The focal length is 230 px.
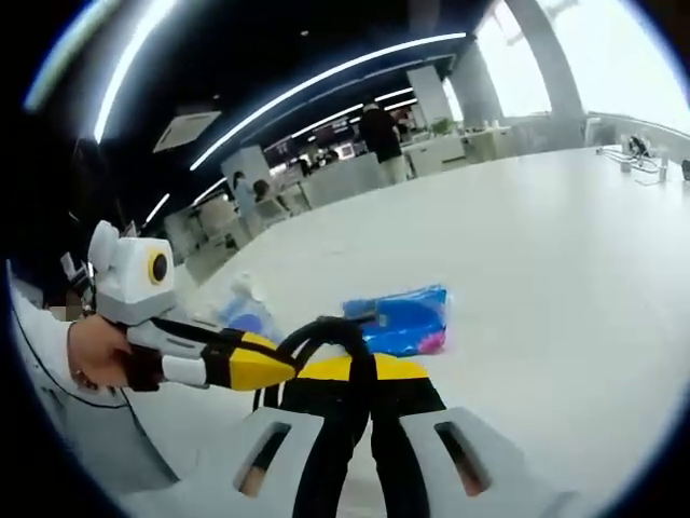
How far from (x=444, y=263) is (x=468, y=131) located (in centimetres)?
322.5

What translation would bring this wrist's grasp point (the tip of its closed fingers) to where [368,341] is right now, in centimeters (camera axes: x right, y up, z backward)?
(0.2, -5.2, -13.4)

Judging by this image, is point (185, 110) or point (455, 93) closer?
point (185, 110)

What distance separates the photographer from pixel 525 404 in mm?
120

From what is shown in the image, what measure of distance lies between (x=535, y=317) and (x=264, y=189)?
10.055ft

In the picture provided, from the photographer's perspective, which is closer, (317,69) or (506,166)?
(506,166)

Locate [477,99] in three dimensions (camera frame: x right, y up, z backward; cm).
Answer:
(270.1, 343.3, -377.8)

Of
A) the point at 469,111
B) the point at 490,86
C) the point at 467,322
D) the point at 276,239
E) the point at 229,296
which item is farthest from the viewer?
the point at 469,111

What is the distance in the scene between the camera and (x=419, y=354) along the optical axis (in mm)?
224

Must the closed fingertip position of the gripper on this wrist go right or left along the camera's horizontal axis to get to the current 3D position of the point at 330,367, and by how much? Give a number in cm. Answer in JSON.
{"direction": "left", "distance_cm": 2.3}

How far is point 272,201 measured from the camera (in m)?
2.839

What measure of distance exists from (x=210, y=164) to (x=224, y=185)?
657mm

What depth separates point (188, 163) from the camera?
3.762 meters

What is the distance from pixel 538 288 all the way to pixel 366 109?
9.011ft

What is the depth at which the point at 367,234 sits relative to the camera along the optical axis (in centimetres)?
58.8

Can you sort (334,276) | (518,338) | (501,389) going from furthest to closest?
(334,276)
(518,338)
(501,389)

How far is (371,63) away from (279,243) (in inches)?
188.14

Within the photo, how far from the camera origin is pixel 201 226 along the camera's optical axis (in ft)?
14.868

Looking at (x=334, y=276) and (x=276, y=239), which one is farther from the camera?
(x=276, y=239)

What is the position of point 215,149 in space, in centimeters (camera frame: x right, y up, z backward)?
(-311.9, 225.5, -394.5)

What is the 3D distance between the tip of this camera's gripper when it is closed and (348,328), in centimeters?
2.1

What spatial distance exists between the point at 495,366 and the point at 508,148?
3308 millimetres

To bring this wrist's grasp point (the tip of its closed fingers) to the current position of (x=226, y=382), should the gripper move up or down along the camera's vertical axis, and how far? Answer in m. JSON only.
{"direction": "down", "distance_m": 0.034}

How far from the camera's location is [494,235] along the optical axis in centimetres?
36.3

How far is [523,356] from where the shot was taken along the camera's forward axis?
6.37 inches

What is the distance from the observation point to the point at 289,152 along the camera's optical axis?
3390 mm

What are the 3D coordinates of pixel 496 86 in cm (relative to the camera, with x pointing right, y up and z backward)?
(249.2, 295.8, -270.0)
